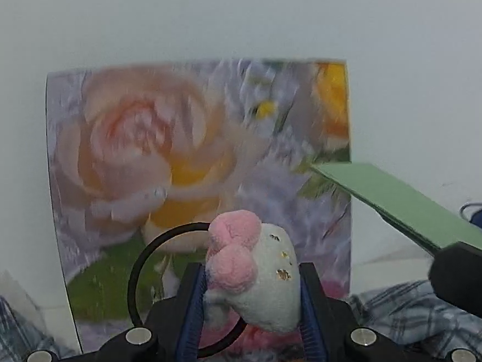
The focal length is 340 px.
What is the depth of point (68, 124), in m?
0.28
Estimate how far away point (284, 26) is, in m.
0.34
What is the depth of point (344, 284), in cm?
34.4
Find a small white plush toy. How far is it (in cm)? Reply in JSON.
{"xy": [251, 266], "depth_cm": 10.2}
